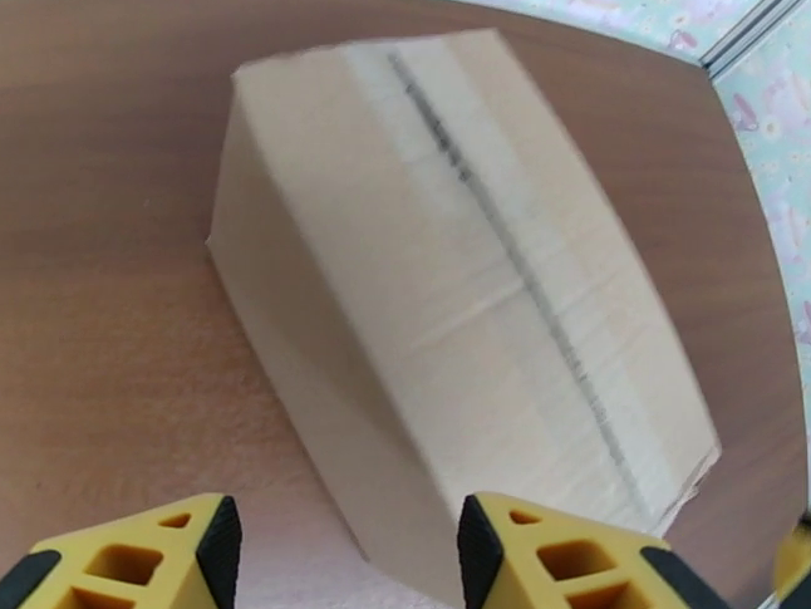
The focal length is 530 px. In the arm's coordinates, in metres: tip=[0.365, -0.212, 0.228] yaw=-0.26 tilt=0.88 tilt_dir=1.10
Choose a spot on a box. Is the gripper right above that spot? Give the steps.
Box: at (455, 320)
Where the gripper would land: (260, 462)
Gap right in the picture ≈ 0.048 m
Gap up in the picture ≈ 0.053 m
Picture right, in the arm's axes = (cos(yaw), sin(yaw)) = (cos(-0.26), sin(-0.26)) = (0.966, -0.257)
Picture up, in the arm's axes = (-sin(yaw), cos(yaw)) = (0.257, 0.966)
Move = gap right × picture right + gap up × picture up = 0.048 × (0.966, -0.257) + 0.053 × (0.257, 0.966) = (0.060, 0.039) m
Target = tip + move = (0.365, -0.212) + (0.060, 0.039) = (0.425, -0.173) m
Length of the move = √(0.060² + 0.039²) = 0.072 m
Lined up (within 0.02 m)? 0.072 ≥ 0.02, so no
